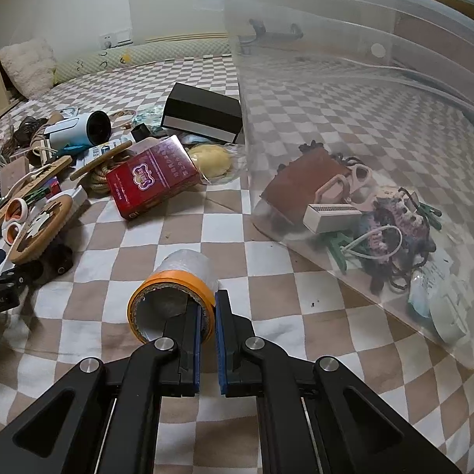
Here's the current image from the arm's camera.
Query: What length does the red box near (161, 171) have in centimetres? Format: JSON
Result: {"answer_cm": 8.5}
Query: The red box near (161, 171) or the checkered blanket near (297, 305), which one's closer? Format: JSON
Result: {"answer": "checkered blanket"}
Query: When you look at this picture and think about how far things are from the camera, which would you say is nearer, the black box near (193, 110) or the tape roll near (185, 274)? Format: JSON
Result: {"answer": "tape roll"}
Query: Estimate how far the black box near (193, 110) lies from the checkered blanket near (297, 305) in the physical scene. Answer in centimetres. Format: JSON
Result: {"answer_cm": 27.8}
